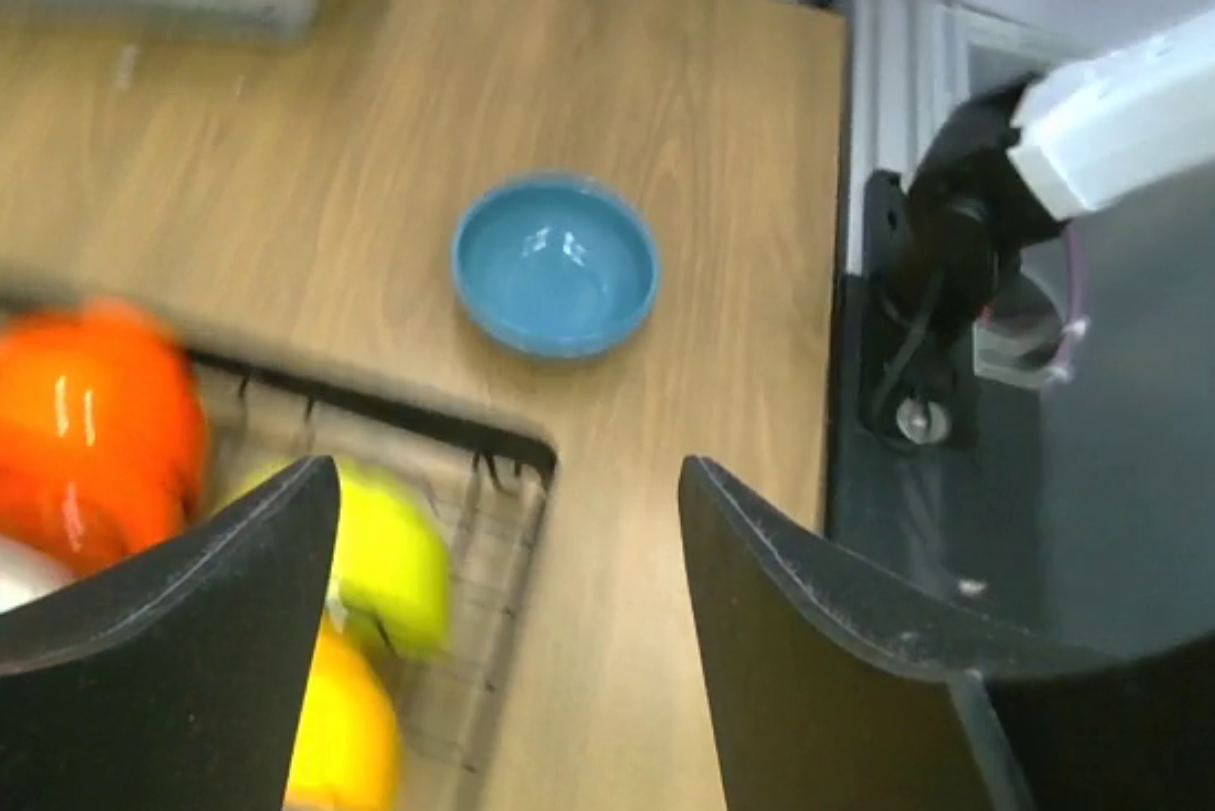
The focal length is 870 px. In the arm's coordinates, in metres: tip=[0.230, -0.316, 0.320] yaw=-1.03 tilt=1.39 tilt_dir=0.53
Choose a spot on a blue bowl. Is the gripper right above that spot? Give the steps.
Blue bowl: pixel (553, 253)
Spot straight below the gripper: (472, 720)
Error right in the image ≈ 0.037 m
Error up in the image ≈ 0.266 m
Image right, in the arm's axes = (cos(yaw), sin(yaw)) = (cos(-1.03), sin(-1.03)) = (0.515, -0.857)
Image up, in the arm's axes = (-sin(yaw), cos(yaw)) = (0.857, 0.515)
Move = error right * image right + error up * image up = 0.037 * (0.515, -0.857) + 0.266 * (0.857, 0.515) = (0.247, 0.105) m
Target = tip + move = (0.230, -0.316) + (0.247, 0.105) = (0.477, -0.211) m
Length of the move = sqrt(0.247^2 + 0.105^2) = 0.268 m
Lined up (within 0.02 m)? 0.268 >= 0.02, so no
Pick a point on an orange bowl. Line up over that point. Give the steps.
Orange bowl: pixel (62, 440)
Spot straight below the gripper: (472, 720)
Error right in the image ≈ -0.167 m
Error up in the image ≈ 0.085 m
Image right, in the arm's axes = (cos(yaw), sin(yaw)) = (cos(-1.03), sin(-1.03)) = (0.515, -0.857)
Image up, in the arm's axes = (-sin(yaw), cos(yaw)) = (0.857, 0.515)
Move = error right * image right + error up * image up = -0.167 * (0.515, -0.857) + 0.085 * (0.857, 0.515) = (-0.013, 0.187) m
Target = tip + move = (0.230, -0.316) + (-0.013, 0.187) = (0.217, -0.129) m
Length of the move = sqrt((-0.013)^2 + 0.187^2) = 0.187 m
Lined up to begin with (within 0.02 m)? 0.187 >= 0.02, so no
